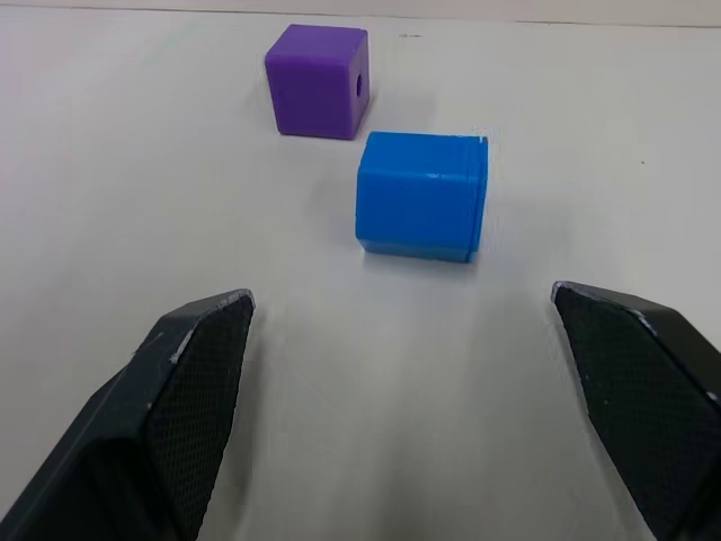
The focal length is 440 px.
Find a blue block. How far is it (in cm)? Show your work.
Position in the image: (423, 207)
Endpoints: (356, 192), (485, 199)
Span in the image = sqrt((485 - 356)^2 + (199 - 192)^2) = 129 px
Actual span: about 3.0 cm
Depth = focal length * actual span / span in the image = 440 * 3.0 / 129 = 10.2 cm
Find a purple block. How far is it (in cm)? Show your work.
Position in the image: (318, 79)
Endpoints: (313, 137), (321, 26)
Span in the image = sqrt((321 - 313)^2 + (137 - 26)^2) = 111 px
Actual span: about 3.7 cm
Depth = focal length * actual span / span in the image = 440 * 3.7 / 111 = 14.7 cm
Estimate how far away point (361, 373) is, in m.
0.101
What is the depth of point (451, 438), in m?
0.091
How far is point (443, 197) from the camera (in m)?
0.102
